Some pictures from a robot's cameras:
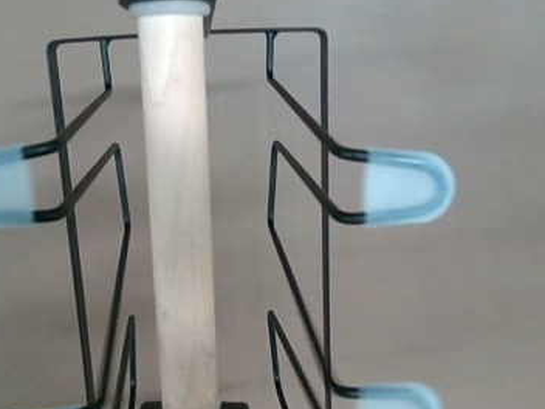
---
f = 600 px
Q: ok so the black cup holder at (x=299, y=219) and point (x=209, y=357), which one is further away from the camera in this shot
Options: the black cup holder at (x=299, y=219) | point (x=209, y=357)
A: the black cup holder at (x=299, y=219)
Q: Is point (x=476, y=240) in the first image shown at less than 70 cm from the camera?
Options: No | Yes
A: Yes
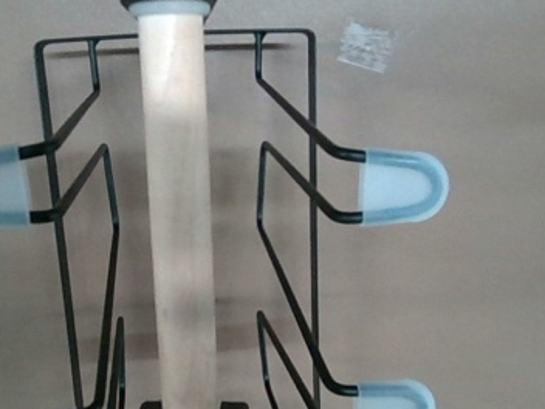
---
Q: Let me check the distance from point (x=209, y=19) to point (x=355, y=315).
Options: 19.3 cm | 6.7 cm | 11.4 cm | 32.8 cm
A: 19.3 cm
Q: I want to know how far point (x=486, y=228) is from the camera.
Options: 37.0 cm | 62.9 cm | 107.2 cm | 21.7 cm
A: 37.0 cm
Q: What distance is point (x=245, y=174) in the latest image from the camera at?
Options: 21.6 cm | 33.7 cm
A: 33.7 cm
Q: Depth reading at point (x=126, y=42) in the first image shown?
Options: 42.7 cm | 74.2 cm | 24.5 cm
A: 42.7 cm
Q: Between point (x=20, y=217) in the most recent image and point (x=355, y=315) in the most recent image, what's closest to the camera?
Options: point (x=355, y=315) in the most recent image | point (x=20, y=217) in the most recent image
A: point (x=20, y=217) in the most recent image
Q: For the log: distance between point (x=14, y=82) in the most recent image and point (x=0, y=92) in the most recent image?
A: 0.9 cm.
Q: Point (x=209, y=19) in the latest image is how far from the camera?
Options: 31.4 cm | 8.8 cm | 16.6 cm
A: 31.4 cm
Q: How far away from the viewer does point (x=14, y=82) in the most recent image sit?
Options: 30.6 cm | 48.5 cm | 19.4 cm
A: 30.6 cm
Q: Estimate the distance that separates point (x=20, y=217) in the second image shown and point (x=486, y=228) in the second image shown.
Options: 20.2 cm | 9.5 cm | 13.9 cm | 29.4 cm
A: 29.4 cm
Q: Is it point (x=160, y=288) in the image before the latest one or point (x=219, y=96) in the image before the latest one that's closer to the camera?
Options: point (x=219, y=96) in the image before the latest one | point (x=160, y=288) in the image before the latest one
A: point (x=160, y=288) in the image before the latest one
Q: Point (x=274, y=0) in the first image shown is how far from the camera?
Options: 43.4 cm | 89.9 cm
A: 43.4 cm
